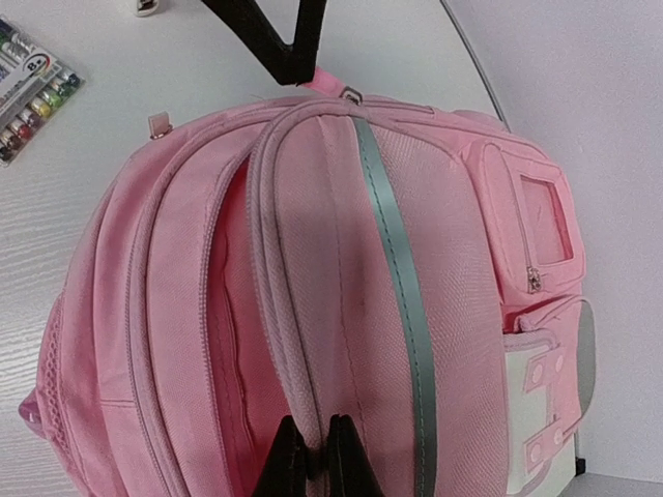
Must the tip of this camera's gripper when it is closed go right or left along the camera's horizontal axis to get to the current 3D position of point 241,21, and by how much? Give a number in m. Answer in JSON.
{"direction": "left", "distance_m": 0.034}

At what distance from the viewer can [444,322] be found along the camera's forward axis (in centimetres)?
14.8

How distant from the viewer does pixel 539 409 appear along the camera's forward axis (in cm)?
19.3

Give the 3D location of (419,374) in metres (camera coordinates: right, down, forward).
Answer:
(0.035, 0.046, 0.122)

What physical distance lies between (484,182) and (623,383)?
462 mm

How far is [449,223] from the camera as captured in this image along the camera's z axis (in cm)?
16.7

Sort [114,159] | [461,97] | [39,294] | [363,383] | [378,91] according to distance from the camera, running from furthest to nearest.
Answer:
[461,97]
[378,91]
[114,159]
[39,294]
[363,383]

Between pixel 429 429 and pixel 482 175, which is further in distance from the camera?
pixel 482 175

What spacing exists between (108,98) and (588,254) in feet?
2.009

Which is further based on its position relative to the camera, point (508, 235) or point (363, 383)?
point (508, 235)

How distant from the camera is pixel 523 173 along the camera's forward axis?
0.790ft

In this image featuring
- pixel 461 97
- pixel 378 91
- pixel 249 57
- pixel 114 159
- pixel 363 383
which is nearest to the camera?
pixel 363 383

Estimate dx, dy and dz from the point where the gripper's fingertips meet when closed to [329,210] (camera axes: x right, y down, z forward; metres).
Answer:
(0.000, -0.064, 0.026)

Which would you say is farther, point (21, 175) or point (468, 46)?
point (468, 46)

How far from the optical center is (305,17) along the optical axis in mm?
120

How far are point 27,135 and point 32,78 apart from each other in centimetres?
5.8

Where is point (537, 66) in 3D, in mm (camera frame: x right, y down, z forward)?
(330, -283, 435)

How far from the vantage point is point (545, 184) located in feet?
0.853

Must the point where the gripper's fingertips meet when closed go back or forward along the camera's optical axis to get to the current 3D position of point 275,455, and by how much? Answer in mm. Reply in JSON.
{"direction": "back", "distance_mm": 22}

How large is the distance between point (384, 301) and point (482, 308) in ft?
0.241

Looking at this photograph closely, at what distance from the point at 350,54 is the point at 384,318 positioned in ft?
1.154

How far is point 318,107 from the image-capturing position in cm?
13.1

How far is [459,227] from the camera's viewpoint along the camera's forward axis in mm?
171

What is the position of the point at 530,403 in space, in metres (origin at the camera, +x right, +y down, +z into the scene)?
(0.132, 0.099, 0.188)

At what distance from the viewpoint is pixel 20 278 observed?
0.191m

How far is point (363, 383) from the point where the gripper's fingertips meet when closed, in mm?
23

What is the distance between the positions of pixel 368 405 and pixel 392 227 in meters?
0.066
